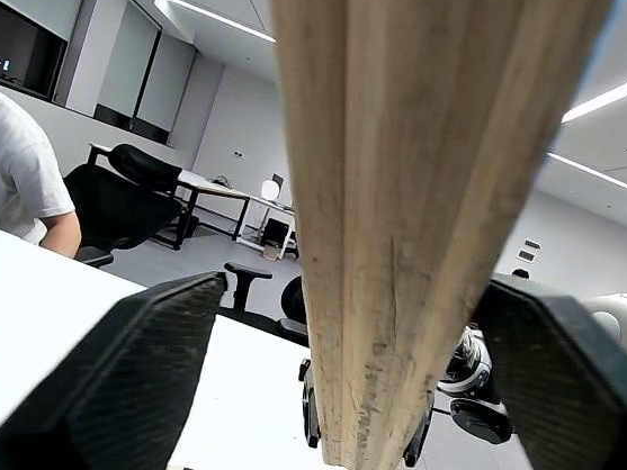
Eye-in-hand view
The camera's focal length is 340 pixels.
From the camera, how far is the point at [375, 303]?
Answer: 7.1 cm
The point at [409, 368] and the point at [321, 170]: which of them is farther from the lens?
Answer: The point at [409, 368]
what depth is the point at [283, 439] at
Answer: 41.7 cm
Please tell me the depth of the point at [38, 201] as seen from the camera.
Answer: 91.5 cm
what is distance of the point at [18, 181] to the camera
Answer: 89.5 cm
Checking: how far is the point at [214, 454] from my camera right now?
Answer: 36.0 cm
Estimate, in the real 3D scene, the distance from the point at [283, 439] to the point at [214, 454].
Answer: 9.1 cm
